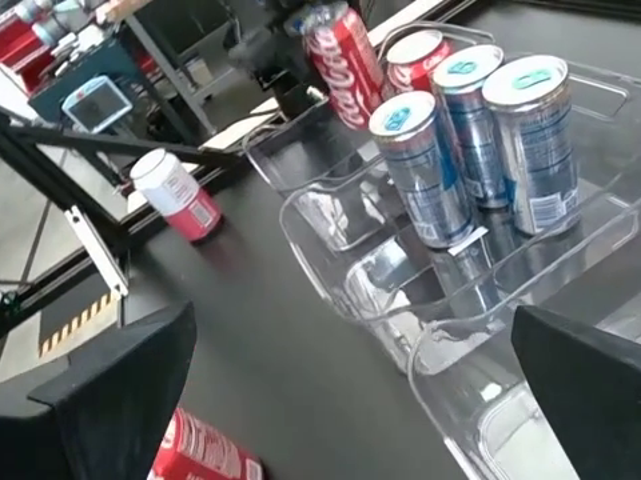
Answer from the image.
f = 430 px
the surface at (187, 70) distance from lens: 347.7 cm
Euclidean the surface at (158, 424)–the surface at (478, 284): 32.5 cm
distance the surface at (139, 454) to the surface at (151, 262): 60.2 cm
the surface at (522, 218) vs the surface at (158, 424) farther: the surface at (522, 218)
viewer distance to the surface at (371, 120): 34.8 cm
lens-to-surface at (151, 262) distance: 64.1 cm
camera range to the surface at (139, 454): 8.0 cm
